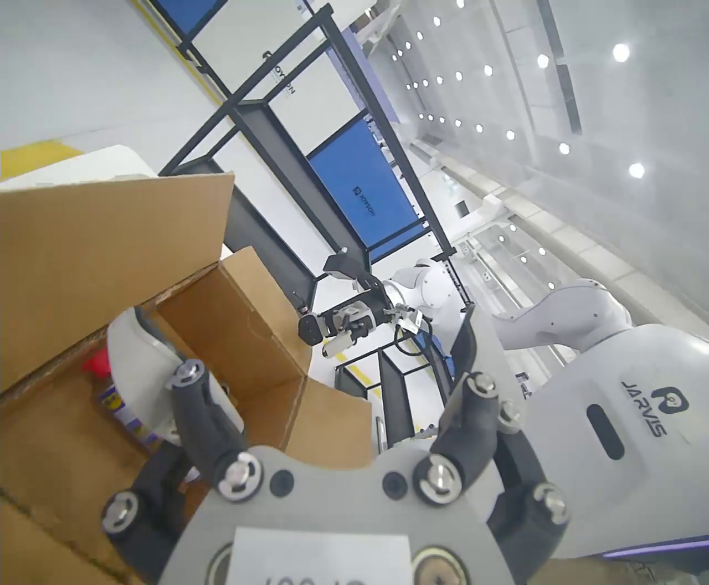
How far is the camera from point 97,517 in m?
0.252

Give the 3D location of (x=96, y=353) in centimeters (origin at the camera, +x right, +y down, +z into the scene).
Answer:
(-28.3, 6.5, 29.4)

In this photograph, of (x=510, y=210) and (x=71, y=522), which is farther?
(x=510, y=210)

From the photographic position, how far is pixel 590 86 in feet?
11.571

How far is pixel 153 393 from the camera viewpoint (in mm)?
74

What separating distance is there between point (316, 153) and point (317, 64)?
726 millimetres

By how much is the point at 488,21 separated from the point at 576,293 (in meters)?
6.467

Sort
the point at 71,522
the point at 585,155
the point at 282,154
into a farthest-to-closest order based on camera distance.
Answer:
the point at 585,155 → the point at 282,154 → the point at 71,522

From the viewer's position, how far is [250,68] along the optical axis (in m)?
2.237

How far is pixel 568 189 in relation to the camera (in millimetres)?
4743

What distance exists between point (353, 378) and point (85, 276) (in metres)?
2.047

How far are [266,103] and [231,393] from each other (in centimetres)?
104.3

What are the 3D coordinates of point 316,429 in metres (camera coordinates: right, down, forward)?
(-0.032, 0.186, 0.370)

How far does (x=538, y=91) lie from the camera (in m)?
4.224

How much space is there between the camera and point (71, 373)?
0.292 m

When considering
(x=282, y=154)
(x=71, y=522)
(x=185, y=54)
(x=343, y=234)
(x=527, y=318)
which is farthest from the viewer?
(x=185, y=54)

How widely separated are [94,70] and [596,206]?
6.634 m

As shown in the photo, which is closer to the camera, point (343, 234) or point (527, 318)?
point (527, 318)

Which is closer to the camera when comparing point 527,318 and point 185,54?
point 527,318

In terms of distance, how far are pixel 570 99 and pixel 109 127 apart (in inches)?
239.07

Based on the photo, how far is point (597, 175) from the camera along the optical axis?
4121 mm

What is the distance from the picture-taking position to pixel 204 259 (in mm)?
340

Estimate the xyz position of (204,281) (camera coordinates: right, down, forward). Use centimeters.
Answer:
(-20.2, -2.4, 39.5)
